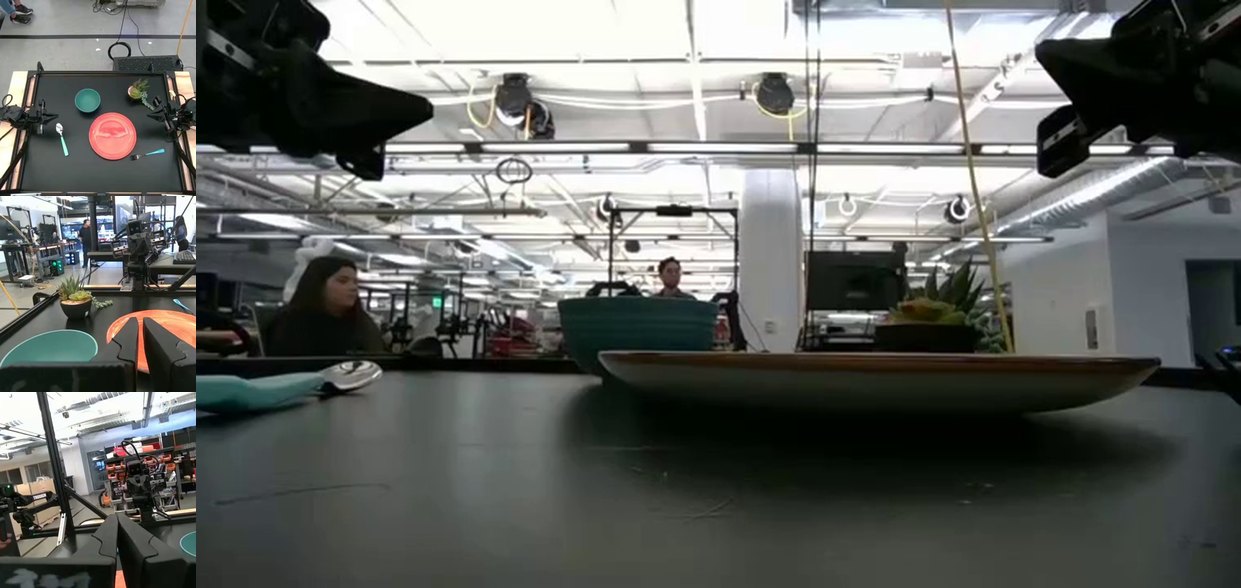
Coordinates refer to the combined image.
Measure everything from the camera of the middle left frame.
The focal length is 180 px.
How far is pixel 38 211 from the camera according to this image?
522.9cm

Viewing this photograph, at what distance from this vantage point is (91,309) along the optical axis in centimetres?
64.7

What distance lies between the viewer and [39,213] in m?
5.266

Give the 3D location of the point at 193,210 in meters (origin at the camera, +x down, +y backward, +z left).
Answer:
(-1.849, -3.634, -2.099)

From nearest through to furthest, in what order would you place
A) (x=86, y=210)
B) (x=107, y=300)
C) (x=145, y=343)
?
(x=145, y=343)
(x=107, y=300)
(x=86, y=210)

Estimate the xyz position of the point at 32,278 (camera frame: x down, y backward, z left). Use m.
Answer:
(-0.359, -4.384, 1.503)

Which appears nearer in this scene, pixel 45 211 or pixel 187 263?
pixel 187 263

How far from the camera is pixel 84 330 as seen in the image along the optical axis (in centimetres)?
50.7

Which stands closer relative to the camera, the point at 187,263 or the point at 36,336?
the point at 36,336

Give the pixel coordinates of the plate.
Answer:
[183, 338]

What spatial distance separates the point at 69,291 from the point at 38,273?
4.519 meters

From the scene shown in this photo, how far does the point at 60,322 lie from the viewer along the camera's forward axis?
1.877ft

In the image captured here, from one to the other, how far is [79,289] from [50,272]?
4484 millimetres

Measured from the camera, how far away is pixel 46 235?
184.00 inches

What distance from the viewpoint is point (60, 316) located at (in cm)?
61.4

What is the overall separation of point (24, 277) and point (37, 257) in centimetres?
57.9

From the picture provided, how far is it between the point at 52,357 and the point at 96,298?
1.400 ft

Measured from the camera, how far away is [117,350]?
65 millimetres
